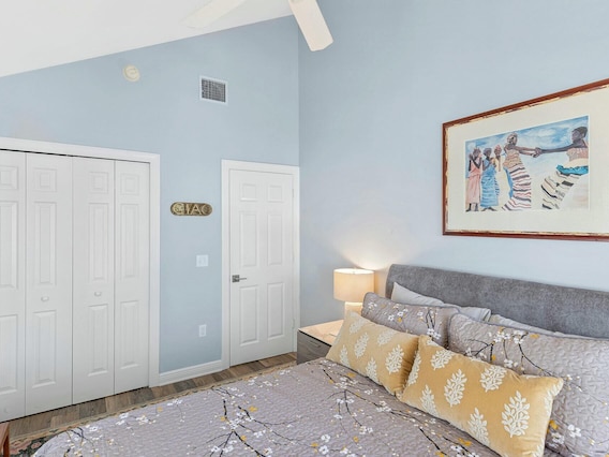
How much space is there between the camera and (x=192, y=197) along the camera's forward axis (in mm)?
3134

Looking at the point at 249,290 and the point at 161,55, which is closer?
the point at 161,55

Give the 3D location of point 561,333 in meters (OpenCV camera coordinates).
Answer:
(1.16, 0.47, 1.65)

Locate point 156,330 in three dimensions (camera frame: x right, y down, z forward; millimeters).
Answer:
(-1279, 880, 2976)

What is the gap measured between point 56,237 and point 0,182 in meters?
0.50

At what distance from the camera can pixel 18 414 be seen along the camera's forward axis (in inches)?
96.4

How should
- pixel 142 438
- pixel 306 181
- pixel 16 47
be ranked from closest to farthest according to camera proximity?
pixel 142 438 < pixel 16 47 < pixel 306 181

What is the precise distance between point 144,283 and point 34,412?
1159 millimetres

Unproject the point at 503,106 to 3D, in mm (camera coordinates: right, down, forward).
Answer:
(1125, -691, 2051)

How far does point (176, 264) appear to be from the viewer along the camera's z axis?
10.1 ft

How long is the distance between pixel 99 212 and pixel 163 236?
20.7 inches

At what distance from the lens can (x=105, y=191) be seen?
2.74 meters

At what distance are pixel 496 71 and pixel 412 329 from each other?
5.08 feet

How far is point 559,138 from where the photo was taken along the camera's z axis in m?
1.81

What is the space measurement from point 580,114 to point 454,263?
1.03m

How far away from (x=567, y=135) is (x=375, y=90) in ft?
4.76

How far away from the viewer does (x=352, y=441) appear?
1.33m

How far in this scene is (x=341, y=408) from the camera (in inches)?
61.2

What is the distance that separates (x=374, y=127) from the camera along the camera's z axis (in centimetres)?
287

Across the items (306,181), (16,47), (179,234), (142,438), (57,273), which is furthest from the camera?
(306,181)

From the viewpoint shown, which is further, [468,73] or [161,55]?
[161,55]

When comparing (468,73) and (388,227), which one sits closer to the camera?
(468,73)

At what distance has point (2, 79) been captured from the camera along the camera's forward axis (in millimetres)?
2344
